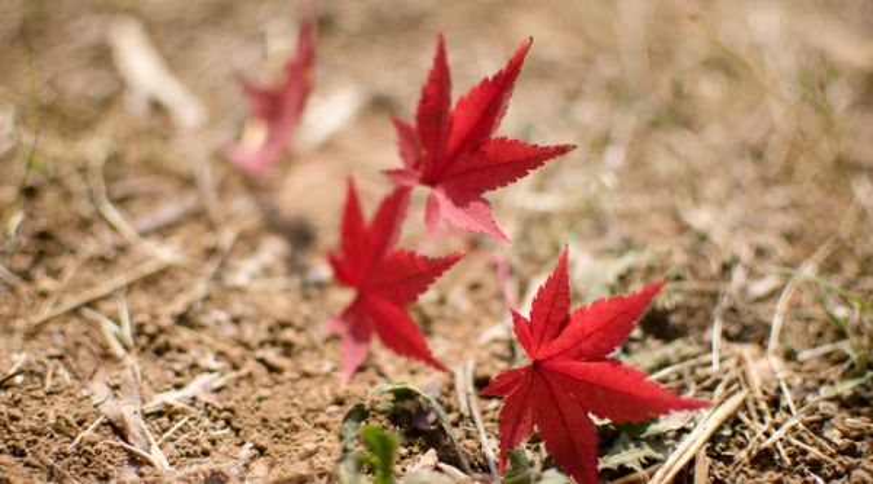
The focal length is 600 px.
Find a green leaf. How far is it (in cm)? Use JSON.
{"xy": [419, 393], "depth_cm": 15.1}
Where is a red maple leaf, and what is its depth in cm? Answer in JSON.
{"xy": [466, 147], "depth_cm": 14.9}
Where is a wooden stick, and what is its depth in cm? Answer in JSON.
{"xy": [102, 289], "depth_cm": 18.6}
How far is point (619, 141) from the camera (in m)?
0.25
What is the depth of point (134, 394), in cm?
15.6
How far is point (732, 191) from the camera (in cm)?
22.7
